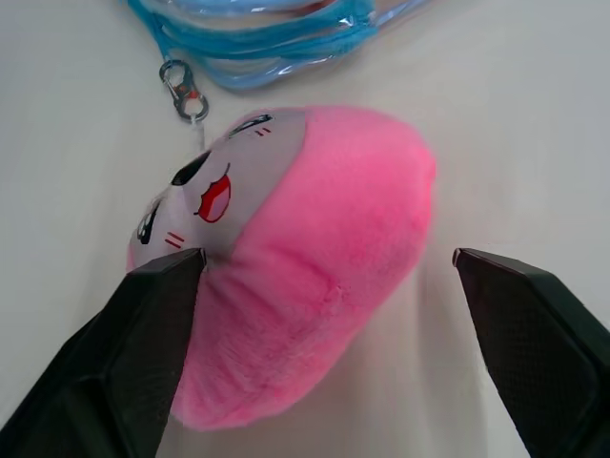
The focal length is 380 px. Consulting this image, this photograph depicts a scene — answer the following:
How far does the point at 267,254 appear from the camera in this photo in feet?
0.289

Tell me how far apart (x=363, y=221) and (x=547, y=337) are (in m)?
0.042

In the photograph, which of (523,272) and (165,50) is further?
(165,50)

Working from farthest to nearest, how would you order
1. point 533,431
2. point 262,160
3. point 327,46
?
point 327,46 → point 262,160 → point 533,431

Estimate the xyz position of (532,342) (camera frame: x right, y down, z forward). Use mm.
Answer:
(43, 21, 69)

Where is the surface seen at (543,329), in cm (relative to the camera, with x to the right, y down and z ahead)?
(4.4, 1.8, 6.6)

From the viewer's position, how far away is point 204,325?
90 mm

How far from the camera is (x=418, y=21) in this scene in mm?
167

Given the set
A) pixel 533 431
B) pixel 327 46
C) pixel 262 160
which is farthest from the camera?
pixel 327 46

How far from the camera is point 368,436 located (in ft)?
0.362

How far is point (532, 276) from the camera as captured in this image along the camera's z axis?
7.3 centimetres

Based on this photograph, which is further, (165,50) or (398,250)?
(165,50)

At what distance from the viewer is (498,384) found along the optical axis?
3.15 inches

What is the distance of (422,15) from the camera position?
0.168 m

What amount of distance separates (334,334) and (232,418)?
34 millimetres

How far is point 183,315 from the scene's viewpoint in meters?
0.082

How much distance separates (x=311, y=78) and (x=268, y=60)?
21 mm

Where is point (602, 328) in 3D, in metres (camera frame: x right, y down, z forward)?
(0.050, 0.017, 0.062)

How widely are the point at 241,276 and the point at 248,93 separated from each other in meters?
0.112

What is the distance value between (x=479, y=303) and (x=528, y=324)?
0.055ft

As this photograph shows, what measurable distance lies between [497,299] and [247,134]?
72 millimetres

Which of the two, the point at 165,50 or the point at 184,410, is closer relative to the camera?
the point at 184,410

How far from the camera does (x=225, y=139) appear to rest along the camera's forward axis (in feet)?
0.350
